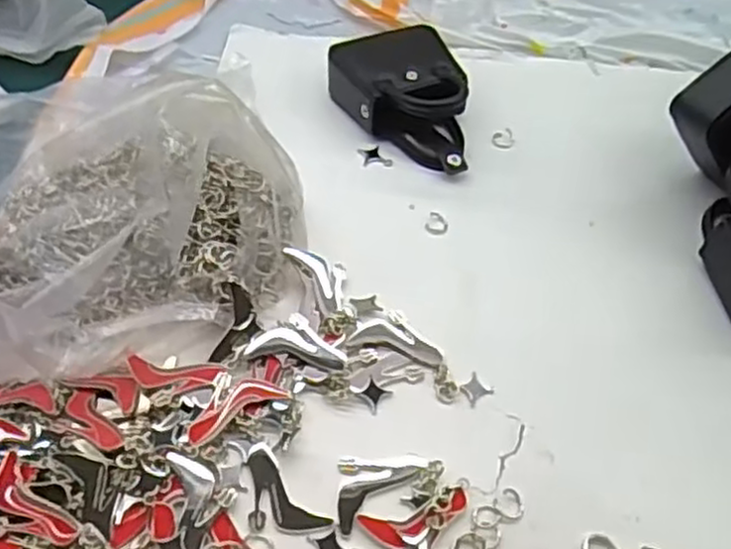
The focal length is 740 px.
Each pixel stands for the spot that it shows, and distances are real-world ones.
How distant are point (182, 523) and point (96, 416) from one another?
2.57 inches

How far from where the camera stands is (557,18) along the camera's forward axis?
542mm

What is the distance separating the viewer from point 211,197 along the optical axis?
38.9 centimetres

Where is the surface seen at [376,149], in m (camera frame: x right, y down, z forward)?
(0.007, -0.077, 0.460)

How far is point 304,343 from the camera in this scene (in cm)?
35.6

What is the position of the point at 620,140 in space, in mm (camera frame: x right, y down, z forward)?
(165, -87, 482)

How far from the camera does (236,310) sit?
358 mm

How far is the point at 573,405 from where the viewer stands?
0.355 meters

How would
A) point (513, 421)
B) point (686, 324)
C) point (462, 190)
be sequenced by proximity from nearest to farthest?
point (513, 421) < point (686, 324) < point (462, 190)

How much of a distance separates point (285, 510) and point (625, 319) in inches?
7.97

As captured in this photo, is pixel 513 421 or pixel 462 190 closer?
pixel 513 421

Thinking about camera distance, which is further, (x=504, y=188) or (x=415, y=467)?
(x=504, y=188)

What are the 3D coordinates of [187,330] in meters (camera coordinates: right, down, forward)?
(-0.086, 0.027, 0.362)

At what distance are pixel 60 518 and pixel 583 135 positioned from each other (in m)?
0.373

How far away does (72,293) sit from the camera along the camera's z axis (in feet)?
1.028

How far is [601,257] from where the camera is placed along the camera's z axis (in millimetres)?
417

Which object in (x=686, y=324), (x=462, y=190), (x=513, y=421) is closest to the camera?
(x=513, y=421)

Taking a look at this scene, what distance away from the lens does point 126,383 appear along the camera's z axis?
0.338 m

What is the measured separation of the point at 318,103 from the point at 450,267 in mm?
152

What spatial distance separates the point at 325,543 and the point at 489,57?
358 millimetres

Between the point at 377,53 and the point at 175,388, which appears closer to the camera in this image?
the point at 175,388

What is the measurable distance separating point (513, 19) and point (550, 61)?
1.71 inches

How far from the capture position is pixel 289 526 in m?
0.309
